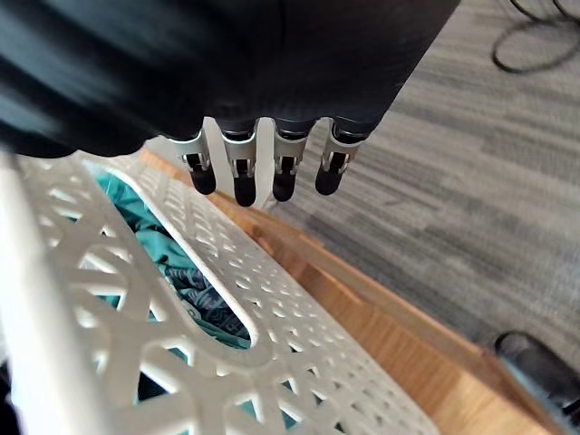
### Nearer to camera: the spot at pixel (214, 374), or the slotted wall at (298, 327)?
It's the spot at pixel (214, 374).

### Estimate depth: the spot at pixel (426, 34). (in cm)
The depth is 6.0 cm.

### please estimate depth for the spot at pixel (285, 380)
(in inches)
Estimated at 3.9 in.

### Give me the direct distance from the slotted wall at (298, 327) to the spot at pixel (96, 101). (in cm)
Around 12.9 cm, point to point.

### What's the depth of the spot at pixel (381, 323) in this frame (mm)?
It's about 182 mm away.

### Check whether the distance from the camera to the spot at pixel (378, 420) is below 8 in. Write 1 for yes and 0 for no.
1

